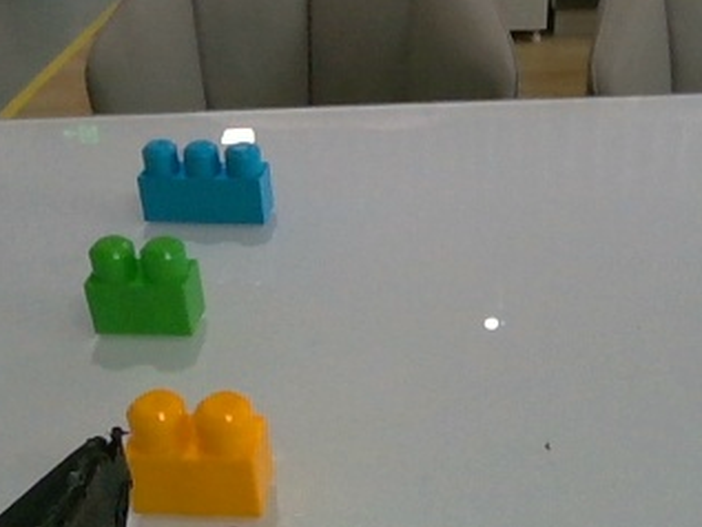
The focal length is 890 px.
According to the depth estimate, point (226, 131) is 86.0 cm from the camera.
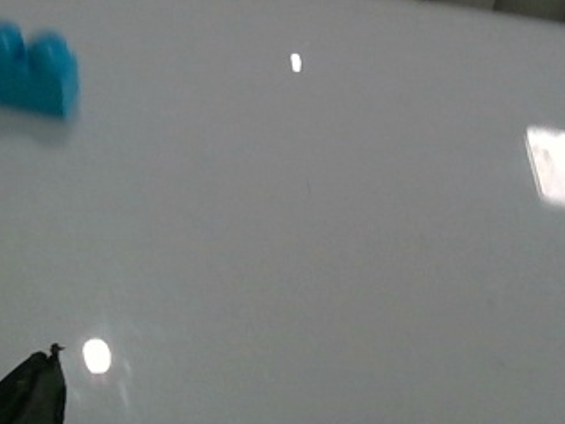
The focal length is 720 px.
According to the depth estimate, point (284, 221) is 49.7 cm from the camera.
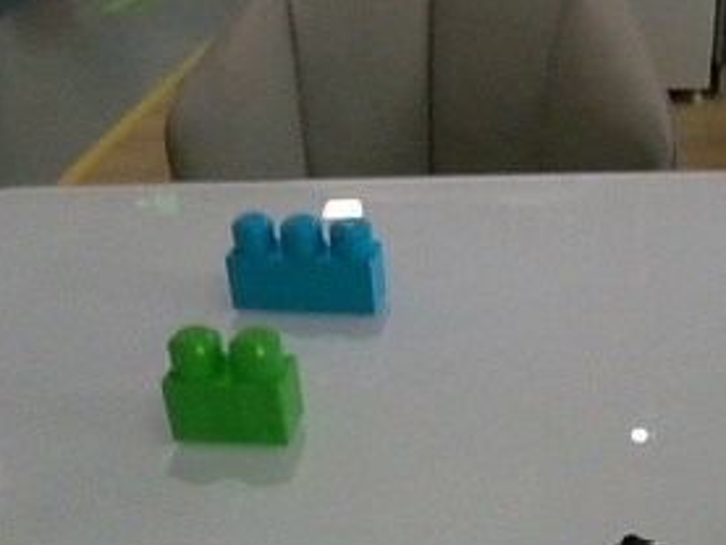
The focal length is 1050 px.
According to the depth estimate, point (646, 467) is 51.6 cm from the camera.
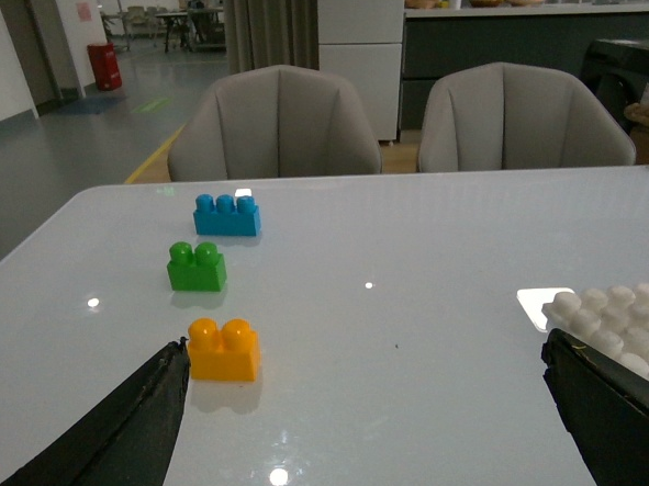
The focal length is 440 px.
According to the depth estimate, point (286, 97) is 99.5 cm from the camera.
